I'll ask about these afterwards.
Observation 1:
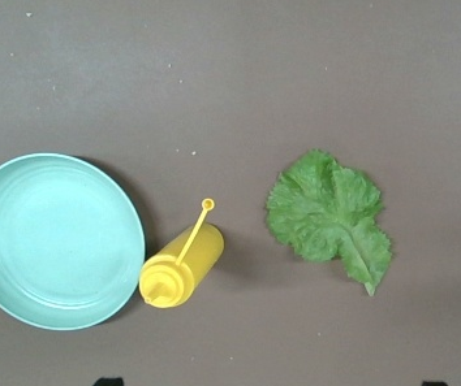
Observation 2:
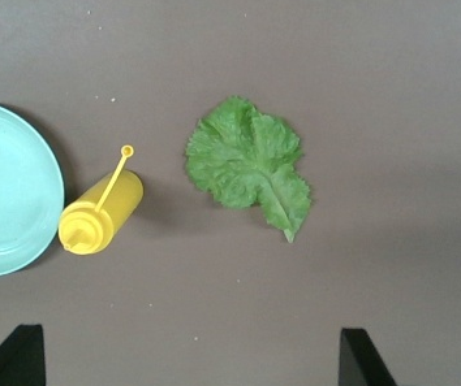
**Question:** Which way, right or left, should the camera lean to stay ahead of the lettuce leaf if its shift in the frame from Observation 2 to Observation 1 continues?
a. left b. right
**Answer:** b

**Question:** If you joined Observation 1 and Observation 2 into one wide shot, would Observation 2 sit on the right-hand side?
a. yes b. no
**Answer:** a

